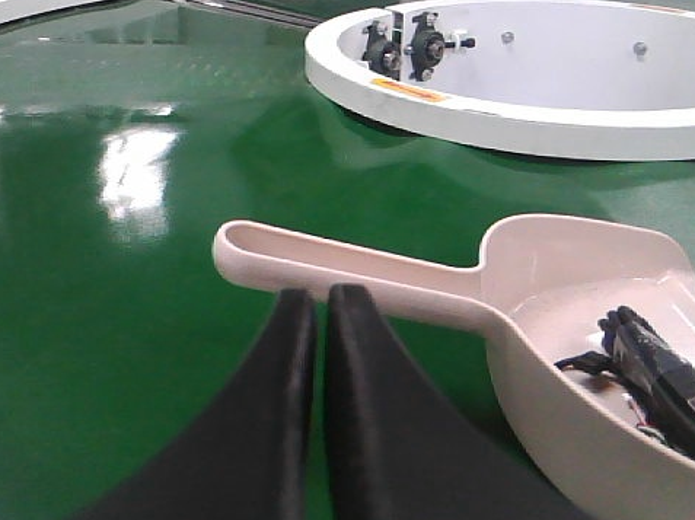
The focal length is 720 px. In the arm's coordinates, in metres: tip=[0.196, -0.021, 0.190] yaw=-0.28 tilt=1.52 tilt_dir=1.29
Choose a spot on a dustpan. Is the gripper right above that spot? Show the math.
Dustpan: at (545, 383)
Spot straight below the gripper: (323, 428)
Offset right in the image ≈ 0.086 m
Offset up in the image ≈ 0.116 m
Image right, in the arm's axes = (cos(yaw), sin(yaw)) = (cos(-0.28), sin(-0.28)) = (0.961, -0.276)
Image up, in the arm's axes = (-sin(yaw), cos(yaw)) = (0.276, 0.961)
Move = offset right × image right + offset up × image up = 0.086 × (0.961, -0.276) + 0.116 × (0.276, 0.961) = (0.115, 0.088) m
Target = tip + move = (0.196, -0.021) + (0.115, 0.088) = (0.311, 0.067) m
Length of the move = √(0.115² + 0.088²) = 0.145 m
Lined up (within 0.02 m)? 0.145 ≥ 0.02, so no
